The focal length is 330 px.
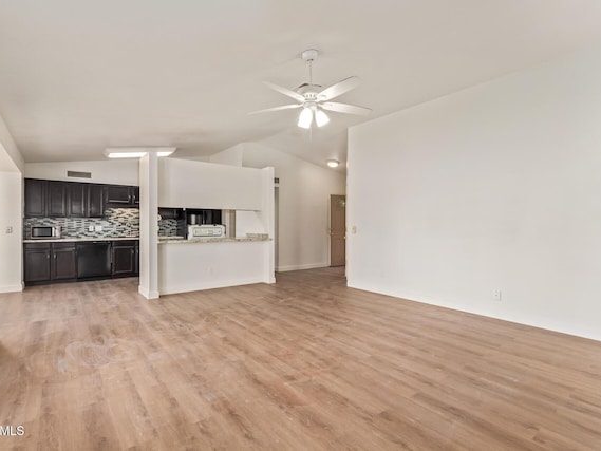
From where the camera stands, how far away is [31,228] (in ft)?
21.5

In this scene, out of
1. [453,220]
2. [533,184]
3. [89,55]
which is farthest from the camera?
[453,220]

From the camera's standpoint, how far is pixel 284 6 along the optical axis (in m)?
2.57

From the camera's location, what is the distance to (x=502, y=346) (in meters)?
3.45

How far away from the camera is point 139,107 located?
418cm

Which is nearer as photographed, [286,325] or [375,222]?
[286,325]

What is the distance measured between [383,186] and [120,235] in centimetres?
613

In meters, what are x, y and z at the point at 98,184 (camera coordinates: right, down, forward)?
(-4.49, -0.91, 7.15)

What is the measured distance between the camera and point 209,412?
2.17 metres

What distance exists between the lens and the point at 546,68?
4062 millimetres

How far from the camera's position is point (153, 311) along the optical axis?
4613 millimetres

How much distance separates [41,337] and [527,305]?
569 cm

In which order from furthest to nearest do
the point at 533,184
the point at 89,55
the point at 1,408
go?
the point at 533,184 → the point at 89,55 → the point at 1,408

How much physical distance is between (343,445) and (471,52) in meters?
3.93

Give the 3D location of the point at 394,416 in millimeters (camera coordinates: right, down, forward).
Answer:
(608, 1243, 2173)

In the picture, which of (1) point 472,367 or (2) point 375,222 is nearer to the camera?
(1) point 472,367

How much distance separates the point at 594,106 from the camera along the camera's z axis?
3769 millimetres

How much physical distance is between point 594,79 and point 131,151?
6888 millimetres

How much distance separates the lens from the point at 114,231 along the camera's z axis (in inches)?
302

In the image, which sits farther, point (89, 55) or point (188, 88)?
point (188, 88)

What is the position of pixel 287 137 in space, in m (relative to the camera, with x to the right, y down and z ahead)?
(-0.29, -1.97, 7.43)

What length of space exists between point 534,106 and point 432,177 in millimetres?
1509

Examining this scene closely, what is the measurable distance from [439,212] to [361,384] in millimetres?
3313
